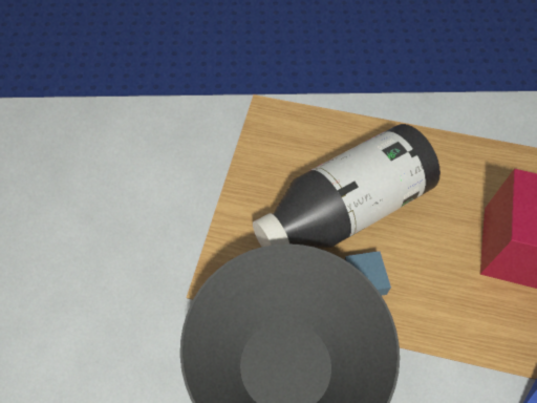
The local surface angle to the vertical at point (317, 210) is 53°.
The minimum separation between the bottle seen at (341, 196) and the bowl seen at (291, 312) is 0.7 in.
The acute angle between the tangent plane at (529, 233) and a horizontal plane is 0°.
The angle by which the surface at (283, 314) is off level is 58°.
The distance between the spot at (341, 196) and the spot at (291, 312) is 3.5 in.
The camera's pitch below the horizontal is 59°.
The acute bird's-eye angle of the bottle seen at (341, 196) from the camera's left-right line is 32°.
